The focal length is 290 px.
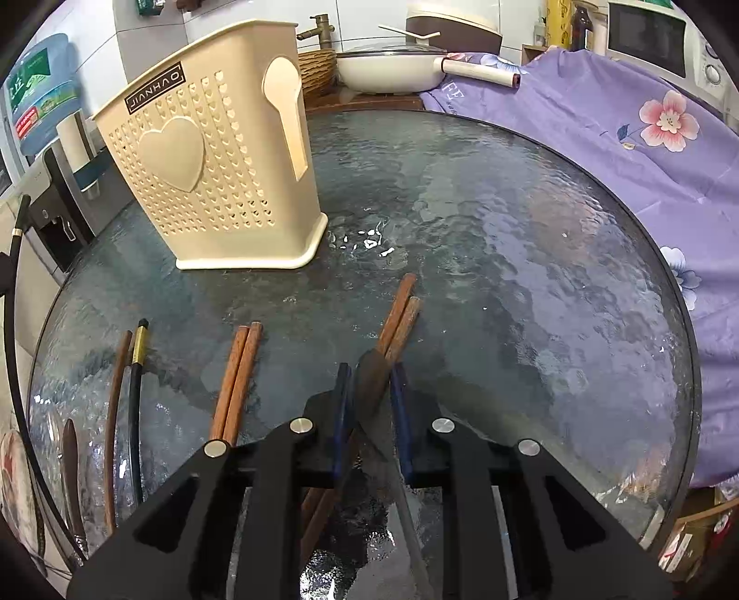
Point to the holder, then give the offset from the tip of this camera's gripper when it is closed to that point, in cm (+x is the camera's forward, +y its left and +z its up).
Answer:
[216, 153], offset (-0.5, 8.4, 11.5)

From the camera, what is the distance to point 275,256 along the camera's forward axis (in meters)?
0.187

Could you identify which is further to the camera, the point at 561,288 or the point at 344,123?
the point at 344,123

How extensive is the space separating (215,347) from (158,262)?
0.484 ft

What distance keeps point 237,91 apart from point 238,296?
5.09 inches

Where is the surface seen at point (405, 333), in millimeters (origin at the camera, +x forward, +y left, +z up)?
(147, -19, -19)

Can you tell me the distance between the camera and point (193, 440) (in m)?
0.116

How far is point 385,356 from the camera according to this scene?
14.0cm

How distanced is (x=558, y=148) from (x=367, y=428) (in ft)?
1.875

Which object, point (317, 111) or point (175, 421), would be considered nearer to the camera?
point (175, 421)

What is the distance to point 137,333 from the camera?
0.158m

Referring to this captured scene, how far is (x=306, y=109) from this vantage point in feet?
1.768

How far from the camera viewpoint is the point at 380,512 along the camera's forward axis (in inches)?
3.68

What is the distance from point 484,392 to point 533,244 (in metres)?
0.126

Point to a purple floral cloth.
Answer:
(623,138)

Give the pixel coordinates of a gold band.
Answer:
(140, 345)

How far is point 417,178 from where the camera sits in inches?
10.16

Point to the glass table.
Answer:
(508, 230)

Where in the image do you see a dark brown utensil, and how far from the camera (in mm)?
(369, 374), 134 mm

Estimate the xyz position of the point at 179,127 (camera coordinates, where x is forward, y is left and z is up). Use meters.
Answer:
(0.107, 0.102, 0.092)

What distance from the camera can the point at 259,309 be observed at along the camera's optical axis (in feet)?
0.558

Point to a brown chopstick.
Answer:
[113, 415]

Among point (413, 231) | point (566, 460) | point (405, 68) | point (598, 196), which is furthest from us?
point (405, 68)
